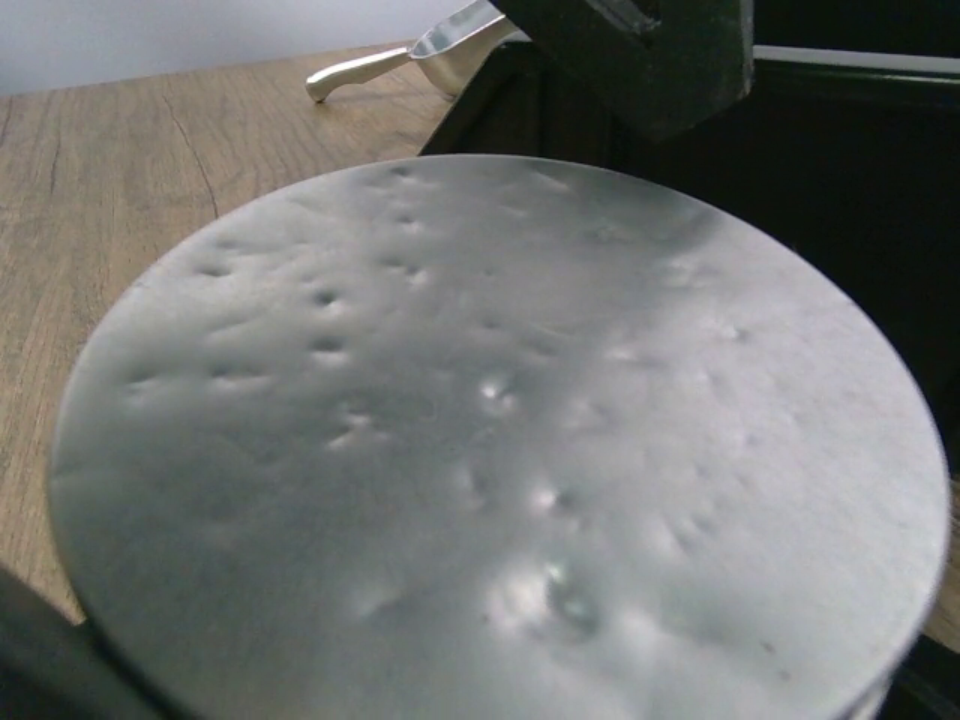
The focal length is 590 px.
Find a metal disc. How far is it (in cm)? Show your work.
Position in the image: (485, 438)
Edges: (56, 438), (936, 438)
Size in the image = 936 - 56 = 880 px
True size ≈ 8.3 cm
Depth = focal length · true size / size in the image = 590 · 8.3 / 880 = 5.6 cm
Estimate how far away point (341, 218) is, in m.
0.080
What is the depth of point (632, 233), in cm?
7.7
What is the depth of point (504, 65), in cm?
11.7
